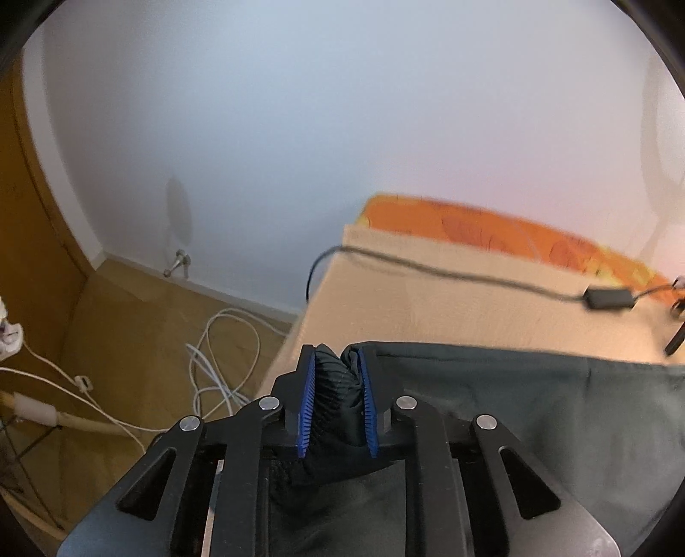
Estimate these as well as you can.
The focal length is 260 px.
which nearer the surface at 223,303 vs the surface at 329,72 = The surface at 329,72
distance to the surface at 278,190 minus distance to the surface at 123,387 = -11 cm
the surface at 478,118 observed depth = 20 cm
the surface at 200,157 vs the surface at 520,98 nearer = The surface at 520,98
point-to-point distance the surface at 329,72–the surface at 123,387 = 76 cm
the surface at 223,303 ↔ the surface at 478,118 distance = 64 cm
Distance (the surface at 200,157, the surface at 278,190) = 15 cm
